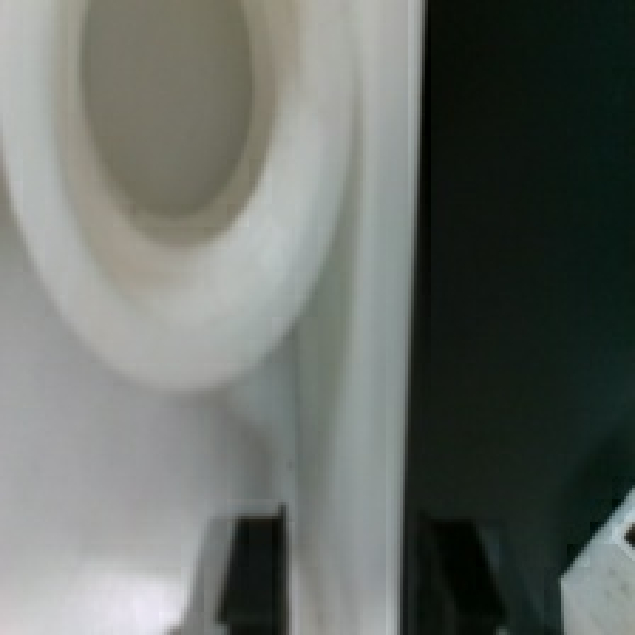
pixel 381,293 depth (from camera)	82 mm
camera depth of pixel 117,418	73 mm
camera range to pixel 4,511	69 mm
